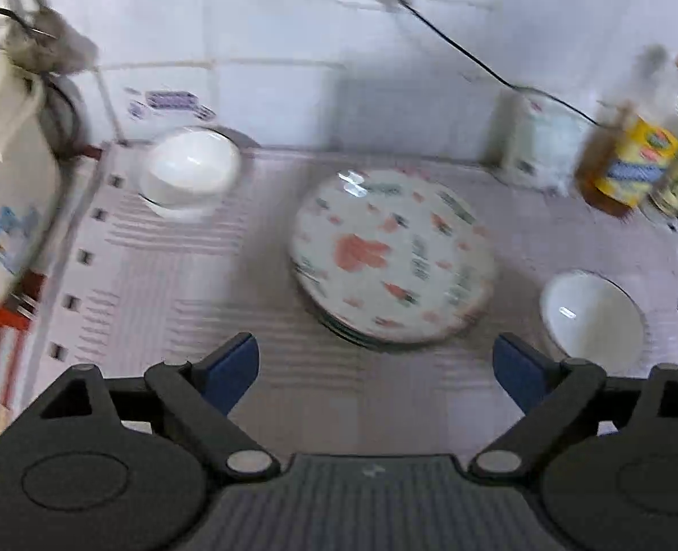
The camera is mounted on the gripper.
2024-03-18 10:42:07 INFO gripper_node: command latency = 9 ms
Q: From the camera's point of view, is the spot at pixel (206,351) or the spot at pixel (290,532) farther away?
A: spot at pixel (206,351)
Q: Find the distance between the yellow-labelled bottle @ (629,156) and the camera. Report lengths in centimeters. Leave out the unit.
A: 43.9
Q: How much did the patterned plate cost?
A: The price of the plate cannot be determined from the photo.
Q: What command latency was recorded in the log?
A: 9 ms
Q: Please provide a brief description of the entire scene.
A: The photo shows a table with a pale, patterned covering set against a tiled wall. Decorated dishes are stacked near the centre, with white bowls to either side and a bottle towards the upper right. Dark gripper jaws with blue pads are visible along the bottom edge.
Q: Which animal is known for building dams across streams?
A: The beaver
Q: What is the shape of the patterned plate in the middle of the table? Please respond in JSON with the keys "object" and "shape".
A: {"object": "patterned plate", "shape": "round"}
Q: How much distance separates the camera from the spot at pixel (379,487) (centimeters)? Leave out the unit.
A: 5.8
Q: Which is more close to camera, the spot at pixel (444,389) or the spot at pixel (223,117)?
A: spot at pixel (444,389)
